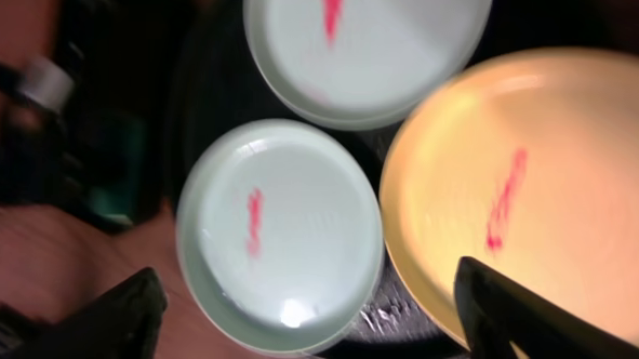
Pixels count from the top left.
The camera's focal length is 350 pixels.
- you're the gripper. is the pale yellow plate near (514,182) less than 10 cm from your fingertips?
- nope
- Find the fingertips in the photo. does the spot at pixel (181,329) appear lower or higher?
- lower
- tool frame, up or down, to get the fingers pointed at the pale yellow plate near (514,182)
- down
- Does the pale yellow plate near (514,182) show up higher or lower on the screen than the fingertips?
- higher
